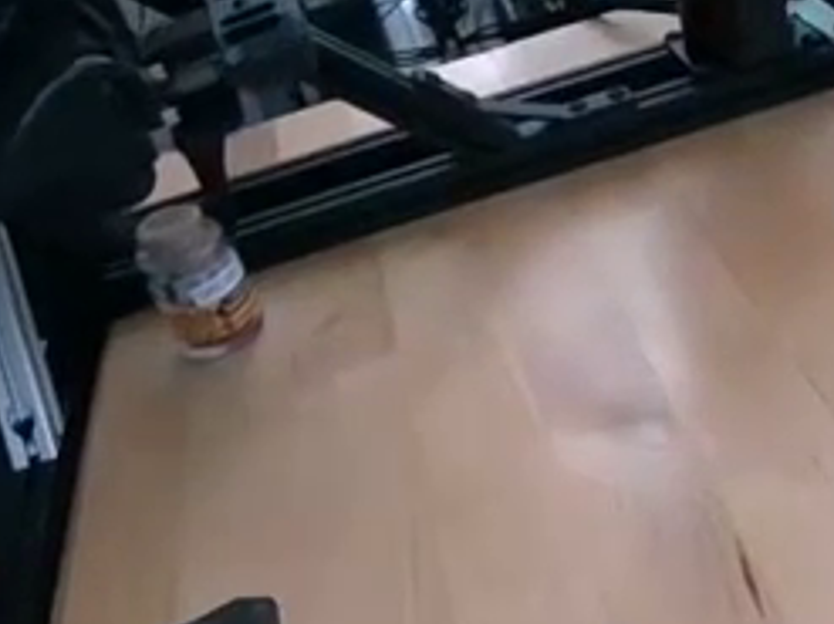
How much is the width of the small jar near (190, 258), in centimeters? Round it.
around 4 centimeters
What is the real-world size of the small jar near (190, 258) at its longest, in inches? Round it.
around 3 inches
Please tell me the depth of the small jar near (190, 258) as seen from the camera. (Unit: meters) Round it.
around 0.47 meters
